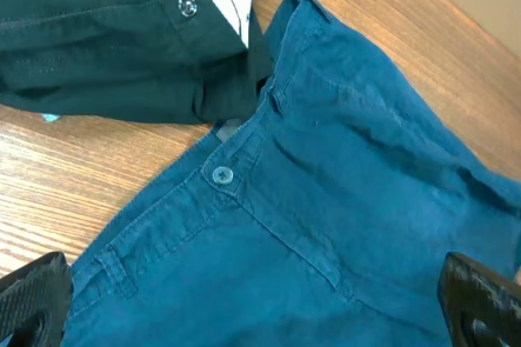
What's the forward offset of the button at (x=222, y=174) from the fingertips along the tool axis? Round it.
22 centimetres
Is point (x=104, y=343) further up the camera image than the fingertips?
no
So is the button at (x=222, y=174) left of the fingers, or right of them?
left
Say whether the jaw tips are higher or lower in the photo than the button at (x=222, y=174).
lower
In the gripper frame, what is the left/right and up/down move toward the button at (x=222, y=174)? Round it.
3 centimetres left, 11 centimetres down
